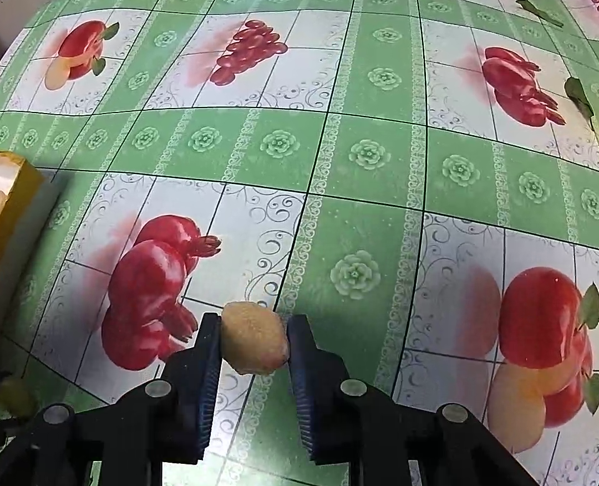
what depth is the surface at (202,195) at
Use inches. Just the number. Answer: 7.3
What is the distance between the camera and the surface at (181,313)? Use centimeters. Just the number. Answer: 15.8
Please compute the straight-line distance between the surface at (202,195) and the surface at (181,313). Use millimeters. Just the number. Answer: 67
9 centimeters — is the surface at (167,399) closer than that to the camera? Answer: Yep.
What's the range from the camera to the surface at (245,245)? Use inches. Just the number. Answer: 6.7
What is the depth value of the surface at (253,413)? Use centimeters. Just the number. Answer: 13.6
